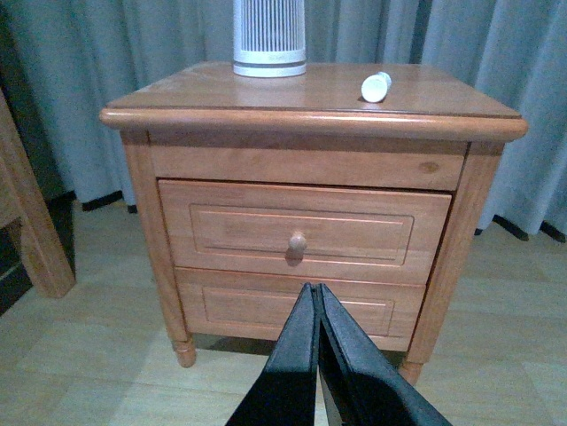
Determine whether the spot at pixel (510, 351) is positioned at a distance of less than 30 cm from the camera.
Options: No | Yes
No
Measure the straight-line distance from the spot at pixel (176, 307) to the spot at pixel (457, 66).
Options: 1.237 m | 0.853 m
0.853 m
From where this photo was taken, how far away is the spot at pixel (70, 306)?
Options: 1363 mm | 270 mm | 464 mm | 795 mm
795 mm
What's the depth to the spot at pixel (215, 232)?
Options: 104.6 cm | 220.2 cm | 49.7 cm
49.7 cm
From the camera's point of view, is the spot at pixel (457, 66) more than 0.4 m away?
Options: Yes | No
Yes
